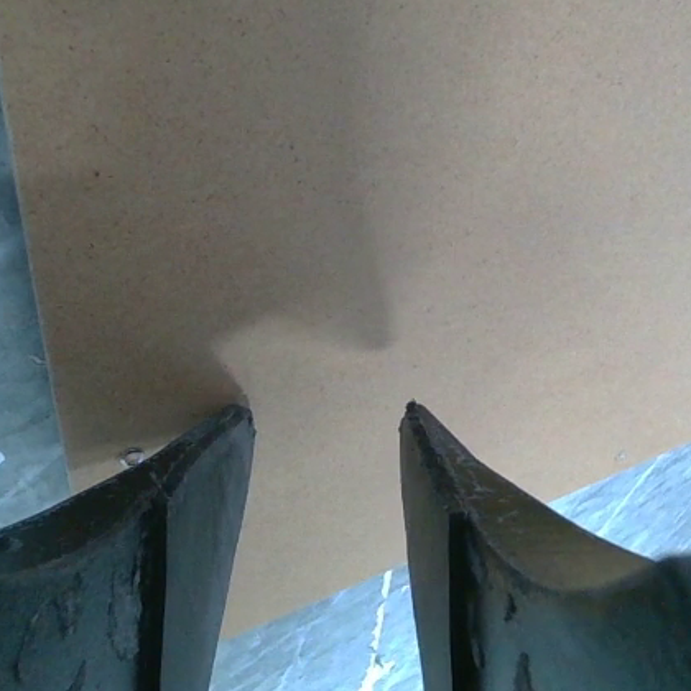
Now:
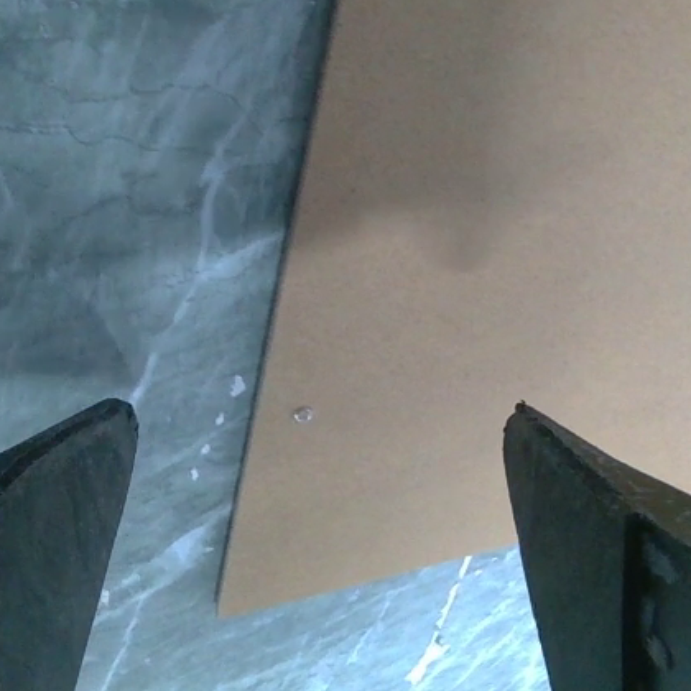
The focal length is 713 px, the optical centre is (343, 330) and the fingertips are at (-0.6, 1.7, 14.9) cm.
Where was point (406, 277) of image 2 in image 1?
[215, 273]
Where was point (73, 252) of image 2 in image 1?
out of view
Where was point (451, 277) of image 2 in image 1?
[281, 264]
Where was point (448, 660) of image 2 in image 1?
[397, 675]
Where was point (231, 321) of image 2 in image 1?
out of view
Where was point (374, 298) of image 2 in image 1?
[179, 306]
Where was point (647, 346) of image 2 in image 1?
[572, 304]
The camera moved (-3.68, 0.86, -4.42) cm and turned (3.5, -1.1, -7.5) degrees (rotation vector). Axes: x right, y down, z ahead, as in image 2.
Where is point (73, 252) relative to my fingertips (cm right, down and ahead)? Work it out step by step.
Same point in image 1: out of view, so can't triangulate
Estimated depth ≈ 13.3 cm
Right of the camera = (x - centre x) × depth / focal length = (73 - 343) × 13.3 / 713 = -5.0 cm
Down from the camera = (y - centre y) × depth / focal length = (252 - 330) × 13.3 / 713 = -1.5 cm
Offset = (right, down, depth) - fingertips = (-5.0, -1.5, 13.3) - (-0.6, 1.7, 14.9) = (-4.4, -3.2, -1.6) cm
Would the fingertips close on that exact spot? no
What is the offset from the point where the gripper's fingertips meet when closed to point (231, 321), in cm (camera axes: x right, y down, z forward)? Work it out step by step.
Same point in image 1: out of view, so can't triangulate
Estimated depth ≈ 15.8 cm
Right of the camera = (x - centre x) × depth / focal length = (231 - 343) × 15.8 / 713 = -2.5 cm
Down from the camera = (y - centre y) × depth / focal length = (321 - 330) × 15.8 / 713 = -0.2 cm
Offset = (right, down, depth) - fingertips = (-2.5, -0.2, 15.8) - (-0.6, 1.7, 14.9) = (-1.9, -1.9, 0.9) cm
Would the fingertips close on that exact spot? no
